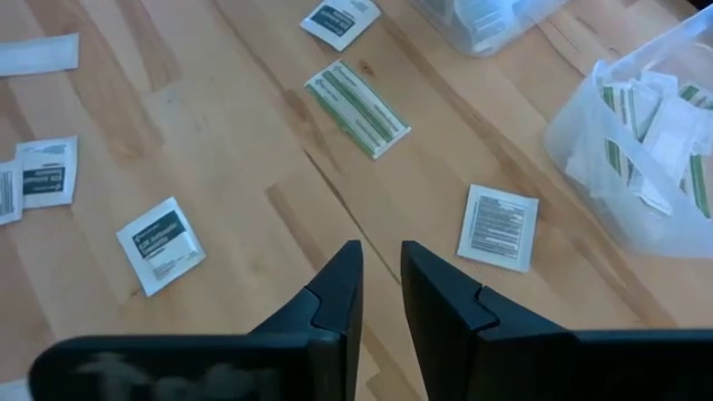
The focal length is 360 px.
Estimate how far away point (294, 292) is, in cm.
25.9
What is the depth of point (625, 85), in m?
0.28
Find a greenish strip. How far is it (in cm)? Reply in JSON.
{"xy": [323, 101], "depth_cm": 29.7}
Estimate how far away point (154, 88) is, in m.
0.30
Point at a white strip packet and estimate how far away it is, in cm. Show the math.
Location: (46, 156)
Edges: (22, 175), (76, 170)
Size in pixels = sqrt((76 - 22)^2 + (175 - 170)^2) = 54 px
Real size ≈ 4.2 cm
Depth = focal length * real size / size in pixels = 360 * 4.2 / 54 = 28.0 cm
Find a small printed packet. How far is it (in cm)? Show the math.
Location: (159, 243)
Edges: (132, 263), (191, 228)
Size in pixels = sqrt((191 - 132)^2 + (263 - 228)^2) = 69 px
Real size ≈ 4.9 cm
Depth = focal length * real size / size in pixels = 360 * 4.9 / 69 = 25.6 cm
